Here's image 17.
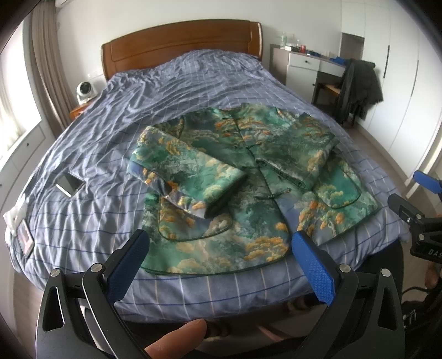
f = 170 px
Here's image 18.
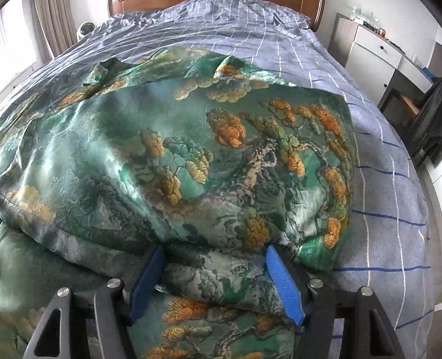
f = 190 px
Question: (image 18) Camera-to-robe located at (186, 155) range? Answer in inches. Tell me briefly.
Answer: About 4.3 inches.

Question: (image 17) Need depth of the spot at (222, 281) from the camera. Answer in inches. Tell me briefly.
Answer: The spot at (222, 281) sits about 10.6 inches away.

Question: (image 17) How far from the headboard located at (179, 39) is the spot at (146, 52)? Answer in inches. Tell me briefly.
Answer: My estimate is 15.3 inches.

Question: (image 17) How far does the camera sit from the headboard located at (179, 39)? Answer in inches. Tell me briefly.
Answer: It's about 51.0 inches away.

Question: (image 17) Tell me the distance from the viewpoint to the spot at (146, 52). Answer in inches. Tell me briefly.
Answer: Somewhere near 51.8 inches.

